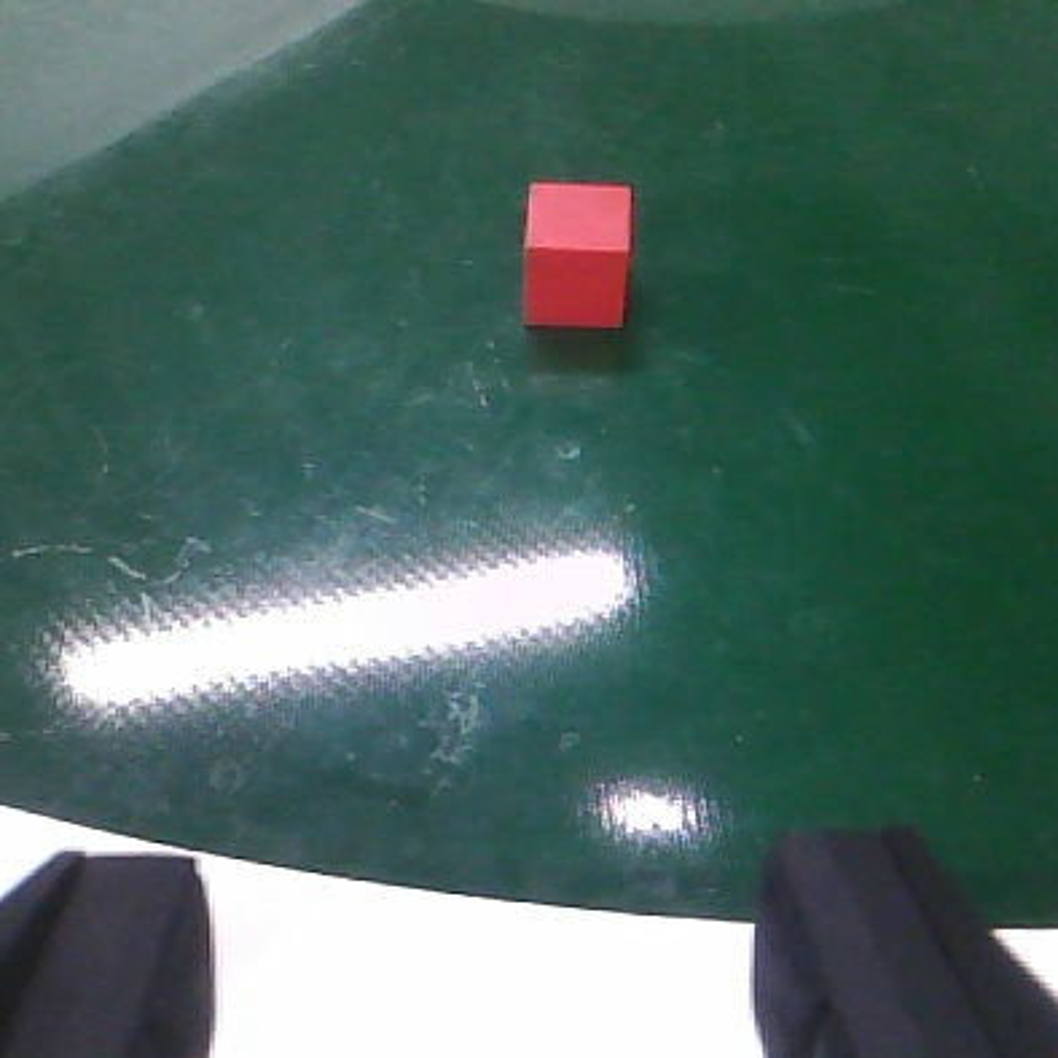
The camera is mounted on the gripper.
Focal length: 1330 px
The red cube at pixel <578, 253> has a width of 36 mm.
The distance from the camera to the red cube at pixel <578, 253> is 452 mm.
